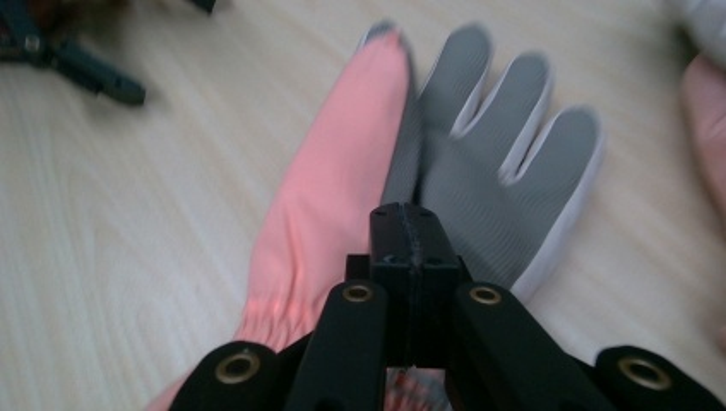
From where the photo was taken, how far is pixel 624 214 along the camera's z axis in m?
0.158

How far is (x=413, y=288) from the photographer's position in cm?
7.8

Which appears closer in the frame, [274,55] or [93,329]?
[93,329]

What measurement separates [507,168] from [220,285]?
0.137 metres

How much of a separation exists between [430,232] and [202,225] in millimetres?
125

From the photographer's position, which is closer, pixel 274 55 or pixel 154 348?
pixel 154 348

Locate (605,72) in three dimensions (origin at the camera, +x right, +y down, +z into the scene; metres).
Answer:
(0.126, -0.068, 0.191)

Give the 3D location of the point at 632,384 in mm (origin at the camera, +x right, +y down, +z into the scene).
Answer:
(38, 25, 52)

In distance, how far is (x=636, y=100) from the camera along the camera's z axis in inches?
7.17

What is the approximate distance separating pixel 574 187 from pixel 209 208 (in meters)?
0.163

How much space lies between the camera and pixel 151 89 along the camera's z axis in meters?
0.221

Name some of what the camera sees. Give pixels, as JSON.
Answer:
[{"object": "glove", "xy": [343, 197]}]

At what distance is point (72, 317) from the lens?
16.4cm

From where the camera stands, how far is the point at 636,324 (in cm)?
13.9

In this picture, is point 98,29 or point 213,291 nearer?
point 213,291

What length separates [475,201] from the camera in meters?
0.147

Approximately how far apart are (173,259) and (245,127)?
77 mm

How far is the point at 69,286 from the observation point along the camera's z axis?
171 millimetres
